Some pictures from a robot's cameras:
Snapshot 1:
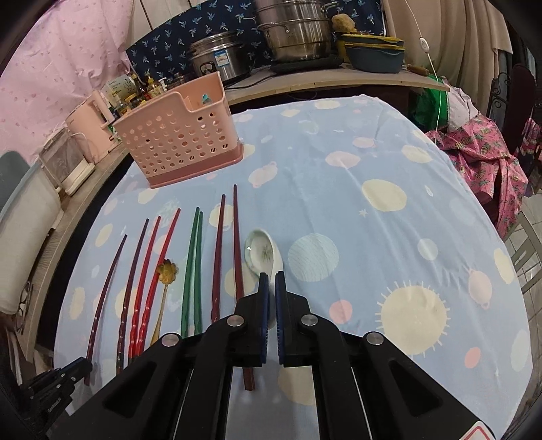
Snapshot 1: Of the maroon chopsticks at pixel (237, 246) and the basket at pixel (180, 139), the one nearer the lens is the maroon chopsticks.
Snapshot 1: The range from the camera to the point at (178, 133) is 27 centimetres.
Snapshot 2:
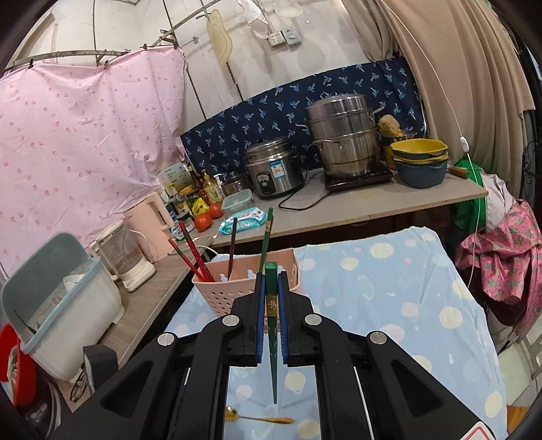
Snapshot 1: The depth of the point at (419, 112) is 61 centimetres.
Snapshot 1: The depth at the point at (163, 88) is 85 centimetres.
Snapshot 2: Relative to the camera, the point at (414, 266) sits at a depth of 39 centimetres.
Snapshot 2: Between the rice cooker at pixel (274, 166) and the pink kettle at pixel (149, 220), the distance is 57 centimetres.
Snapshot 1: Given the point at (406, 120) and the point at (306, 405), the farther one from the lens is the point at (406, 120).
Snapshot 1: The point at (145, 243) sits 26 centimetres from the camera.
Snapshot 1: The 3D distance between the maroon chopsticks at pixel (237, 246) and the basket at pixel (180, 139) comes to 20 centimetres.
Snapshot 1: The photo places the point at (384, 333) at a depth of 13 centimetres.
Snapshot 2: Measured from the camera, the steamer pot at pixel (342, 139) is 69 centimetres away.
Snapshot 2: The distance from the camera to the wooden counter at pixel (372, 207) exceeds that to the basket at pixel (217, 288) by 29 centimetres.
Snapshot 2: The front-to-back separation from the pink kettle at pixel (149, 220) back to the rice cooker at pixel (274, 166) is 20 centimetres.
